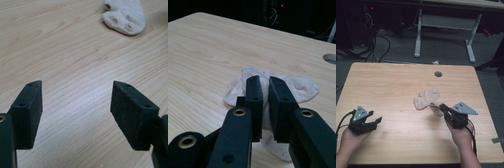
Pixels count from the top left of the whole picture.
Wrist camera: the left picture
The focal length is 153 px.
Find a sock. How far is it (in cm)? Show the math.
Location: (125, 16)
Edge pixels: (101, 17), (145, 17)
Apparent size = 145 - 101 = 44 px
True size ≈ 8.4 cm
Depth = focal length · true size / apparent size = 153 · 8.4 / 44 = 29.2 cm
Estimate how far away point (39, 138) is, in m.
0.151
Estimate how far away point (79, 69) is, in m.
0.210
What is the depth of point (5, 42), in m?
0.244
